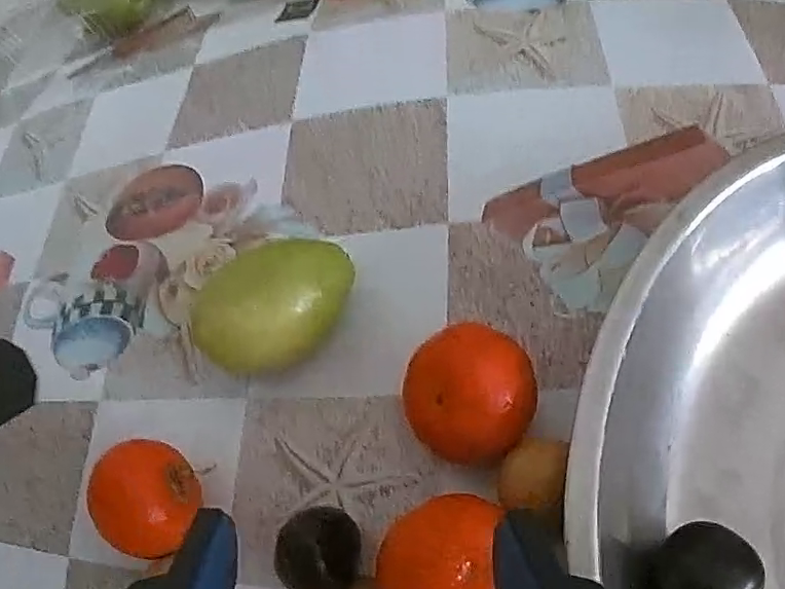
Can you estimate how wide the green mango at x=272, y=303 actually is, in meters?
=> 0.053 m
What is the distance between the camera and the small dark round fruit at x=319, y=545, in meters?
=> 0.160 m
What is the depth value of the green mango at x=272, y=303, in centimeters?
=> 18.4 cm
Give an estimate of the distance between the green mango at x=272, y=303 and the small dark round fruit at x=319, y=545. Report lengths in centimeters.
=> 7.1 cm
